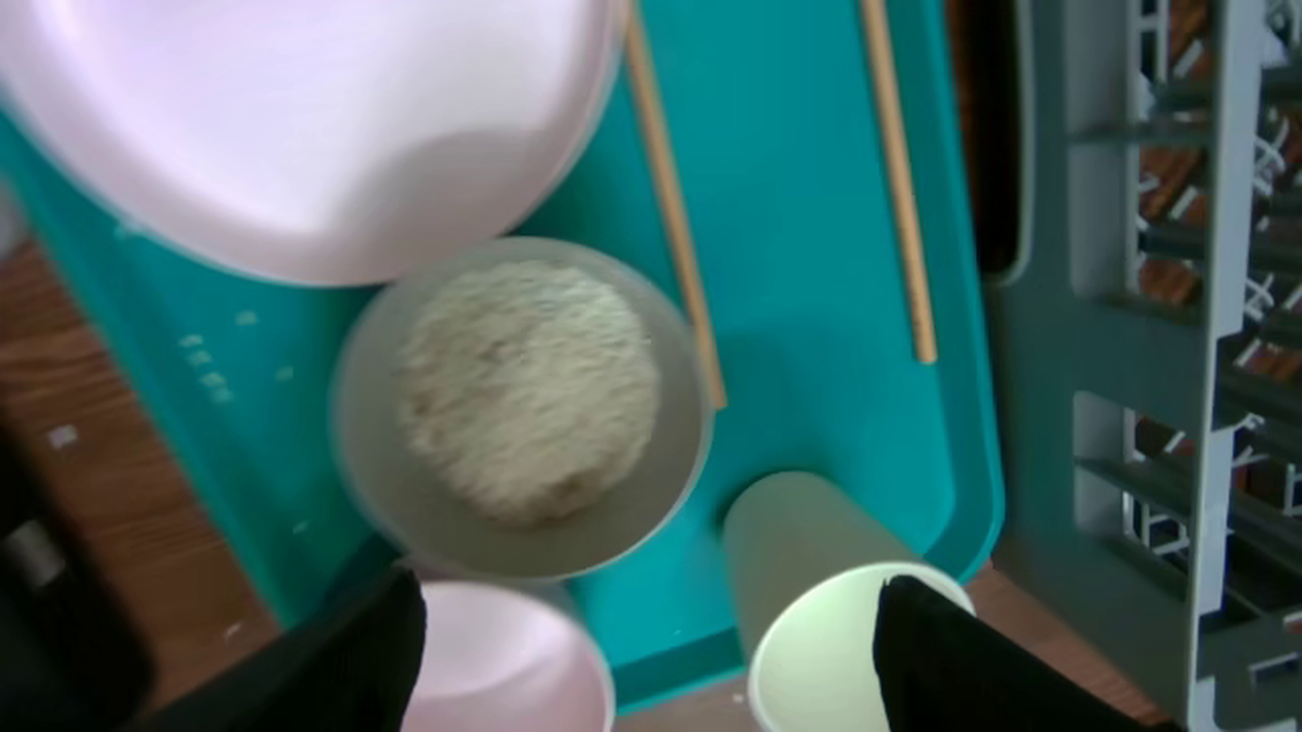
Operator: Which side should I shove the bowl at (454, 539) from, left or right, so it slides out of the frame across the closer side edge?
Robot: right
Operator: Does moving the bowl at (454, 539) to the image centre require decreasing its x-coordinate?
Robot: no
